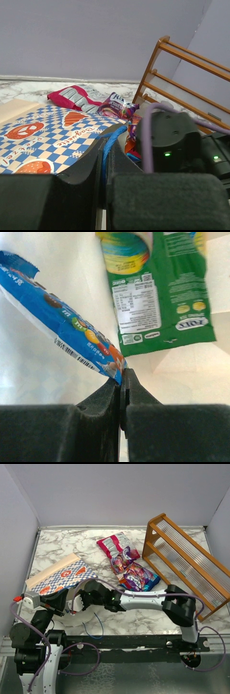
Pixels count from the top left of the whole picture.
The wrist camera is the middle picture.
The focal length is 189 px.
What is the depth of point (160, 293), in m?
0.242
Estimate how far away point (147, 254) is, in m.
0.226
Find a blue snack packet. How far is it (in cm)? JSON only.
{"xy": [49, 323], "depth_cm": 10.8}
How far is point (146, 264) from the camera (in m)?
0.230
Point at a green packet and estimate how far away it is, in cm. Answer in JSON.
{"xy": [160, 294], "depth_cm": 24.2}
